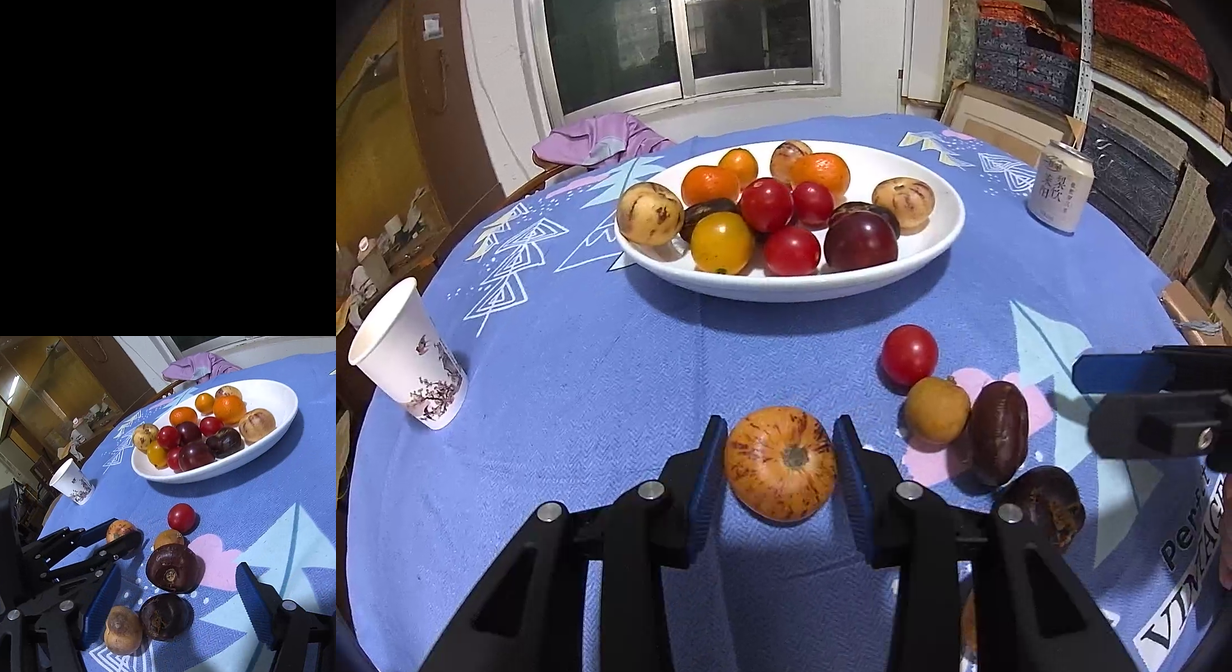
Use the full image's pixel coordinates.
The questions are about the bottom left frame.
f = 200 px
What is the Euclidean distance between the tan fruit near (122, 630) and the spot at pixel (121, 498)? Around 217 millimeters, point to point.
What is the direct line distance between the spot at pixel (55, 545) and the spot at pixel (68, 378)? It comes to 1423 millimeters.
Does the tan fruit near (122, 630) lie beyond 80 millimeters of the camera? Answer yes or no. yes
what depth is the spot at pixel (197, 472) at I'd estimate 183 millimeters.
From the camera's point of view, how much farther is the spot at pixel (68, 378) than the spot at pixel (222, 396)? Roughly 835 millimeters farther from the camera.
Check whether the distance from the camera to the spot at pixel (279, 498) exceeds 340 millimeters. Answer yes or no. no
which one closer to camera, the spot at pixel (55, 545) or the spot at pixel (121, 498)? The spot at pixel (55, 545) is closer to the camera.
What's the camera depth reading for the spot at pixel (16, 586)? Roughly 109 millimeters from the viewpoint.
